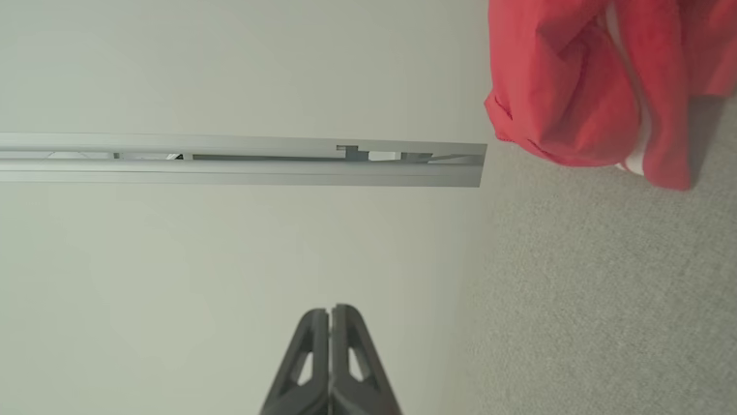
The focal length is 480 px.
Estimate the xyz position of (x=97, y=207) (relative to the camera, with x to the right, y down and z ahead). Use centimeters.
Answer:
(-47.0, -0.2, 79.5)

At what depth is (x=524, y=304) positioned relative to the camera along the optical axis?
1.151 ft

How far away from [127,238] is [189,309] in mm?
174

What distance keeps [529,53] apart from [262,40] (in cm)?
60.9

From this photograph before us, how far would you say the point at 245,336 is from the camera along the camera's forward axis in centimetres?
90.6

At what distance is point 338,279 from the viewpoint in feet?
2.875

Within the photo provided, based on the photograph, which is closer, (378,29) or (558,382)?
(558,382)

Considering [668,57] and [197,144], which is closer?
[668,57]

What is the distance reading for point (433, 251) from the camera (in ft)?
2.837

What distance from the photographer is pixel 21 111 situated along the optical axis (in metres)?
0.741

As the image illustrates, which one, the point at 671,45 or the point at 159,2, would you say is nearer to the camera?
the point at 671,45

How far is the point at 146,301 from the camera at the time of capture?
861 mm

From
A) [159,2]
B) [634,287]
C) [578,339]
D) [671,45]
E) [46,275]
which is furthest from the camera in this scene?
[46,275]

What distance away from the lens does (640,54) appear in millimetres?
196

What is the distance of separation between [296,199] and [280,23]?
0.881 feet

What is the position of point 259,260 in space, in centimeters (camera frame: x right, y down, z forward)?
(-20.1, 9.7, 85.6)

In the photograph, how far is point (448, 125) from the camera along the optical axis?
79.4cm

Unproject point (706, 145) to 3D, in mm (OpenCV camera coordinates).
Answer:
(135, -24, 207)

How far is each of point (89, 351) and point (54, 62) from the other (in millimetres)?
542

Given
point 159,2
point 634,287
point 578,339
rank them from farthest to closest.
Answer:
point 159,2
point 578,339
point 634,287

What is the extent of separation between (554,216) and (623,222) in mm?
72

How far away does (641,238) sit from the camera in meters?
0.237

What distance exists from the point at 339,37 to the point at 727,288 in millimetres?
643
